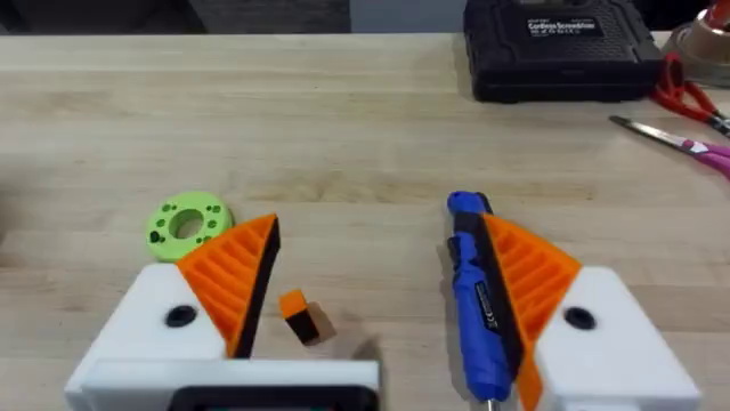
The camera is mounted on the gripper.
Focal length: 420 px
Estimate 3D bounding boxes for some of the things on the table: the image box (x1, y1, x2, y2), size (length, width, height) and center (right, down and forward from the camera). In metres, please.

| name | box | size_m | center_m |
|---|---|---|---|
| orange and black block | [279, 289, 319, 345] | [0.028, 0.020, 0.086] | [-0.056, 0.100, 0.368] |

